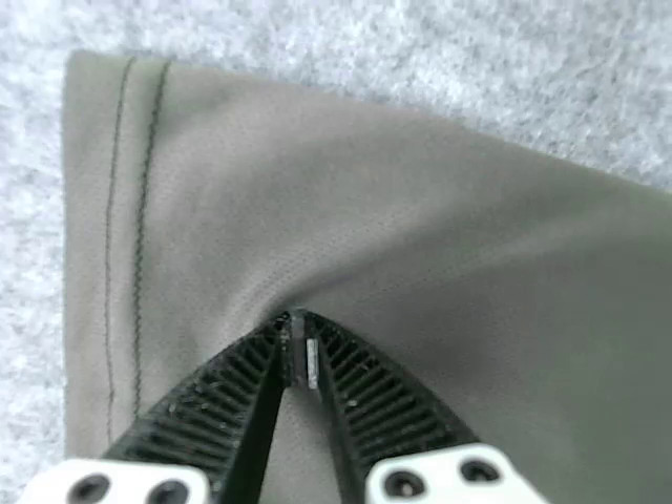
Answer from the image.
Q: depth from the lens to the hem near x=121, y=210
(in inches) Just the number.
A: 5.4
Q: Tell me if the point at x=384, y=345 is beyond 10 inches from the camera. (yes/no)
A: No.
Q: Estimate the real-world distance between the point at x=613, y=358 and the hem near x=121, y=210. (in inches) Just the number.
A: 6.1
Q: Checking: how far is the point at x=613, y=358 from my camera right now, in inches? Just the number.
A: 5.8
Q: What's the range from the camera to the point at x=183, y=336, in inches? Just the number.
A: 5.8
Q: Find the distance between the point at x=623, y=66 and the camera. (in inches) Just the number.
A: 4.8
